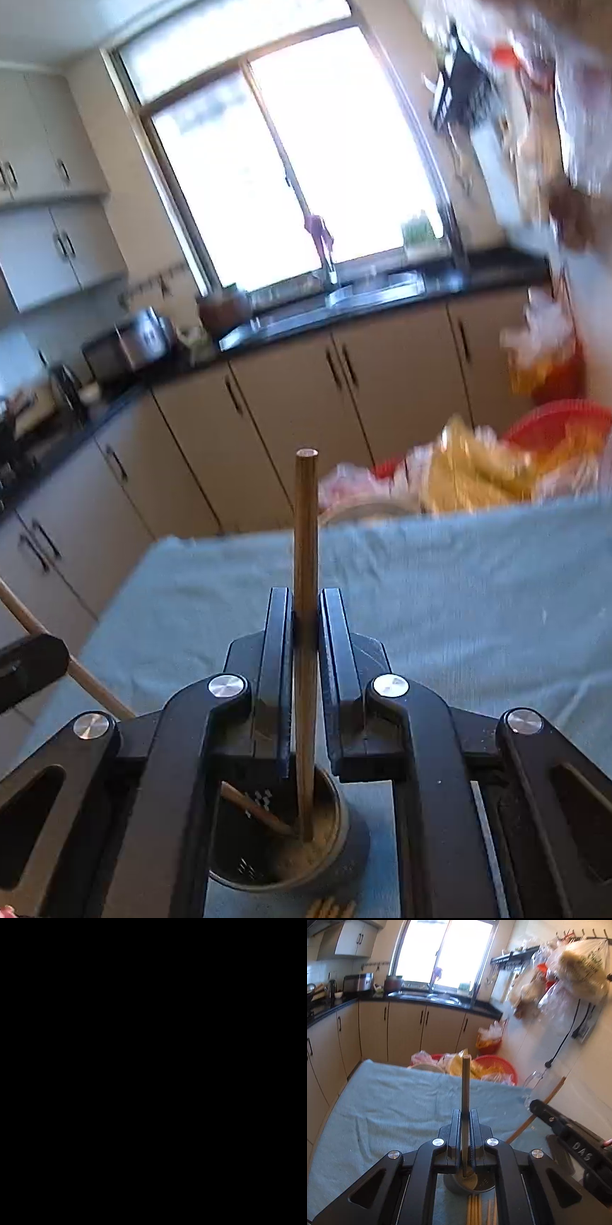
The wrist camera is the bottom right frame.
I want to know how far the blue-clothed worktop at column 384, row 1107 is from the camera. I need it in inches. Approximately 13.1in
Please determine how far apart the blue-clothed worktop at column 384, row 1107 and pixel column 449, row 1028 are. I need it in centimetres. Approximately 114.3cm
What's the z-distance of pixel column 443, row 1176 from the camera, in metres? Approximately 0.234m
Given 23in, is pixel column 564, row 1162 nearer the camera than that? Yes
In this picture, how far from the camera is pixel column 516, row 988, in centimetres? Approximately 88.9cm
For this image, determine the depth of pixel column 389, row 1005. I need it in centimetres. Approximately 114.1cm
